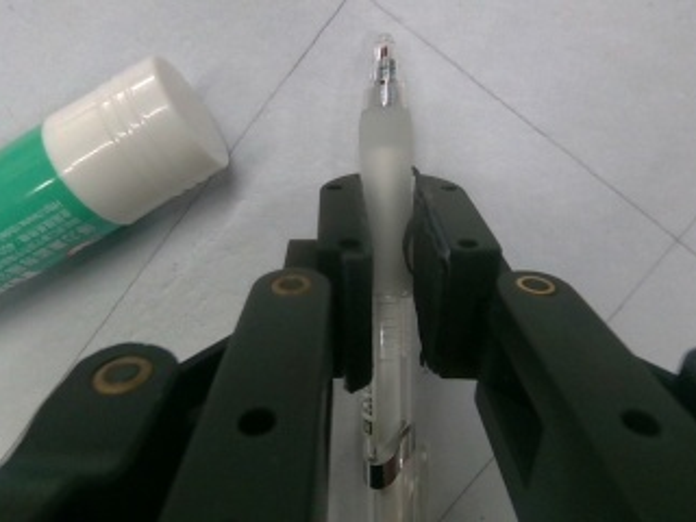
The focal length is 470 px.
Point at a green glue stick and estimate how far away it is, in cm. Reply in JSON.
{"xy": [129, 146], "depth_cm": 8.9}
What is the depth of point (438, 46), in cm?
10.6
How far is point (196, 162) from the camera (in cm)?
9.4
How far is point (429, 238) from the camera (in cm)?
8.6
